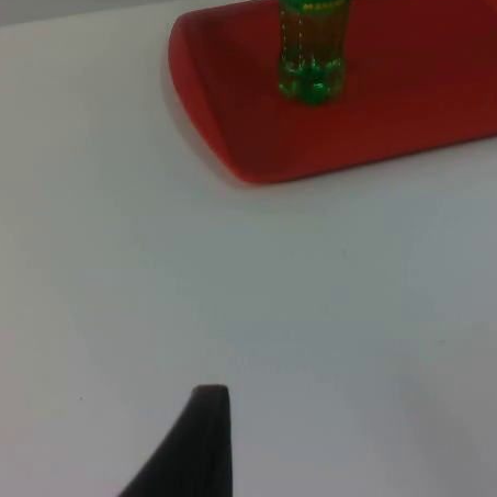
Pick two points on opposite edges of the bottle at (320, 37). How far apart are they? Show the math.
Physical span ≈ 5.3 cm
Endpoints: (281, 37), (343, 37)
Span in pixels = 343 − 281 = 62 px
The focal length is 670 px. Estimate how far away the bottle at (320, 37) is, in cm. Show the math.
Depth = focal length × physical span / span in pixels = 670 × 5.3 / 62 = 57.3 cm
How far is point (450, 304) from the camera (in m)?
0.48
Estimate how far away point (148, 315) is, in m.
0.47
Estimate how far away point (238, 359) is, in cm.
45.1
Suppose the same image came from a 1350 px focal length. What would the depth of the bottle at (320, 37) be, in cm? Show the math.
Depth = focal length × physical span / span in pixels = 1350 × 5.3 / 62 = 115.4 cm
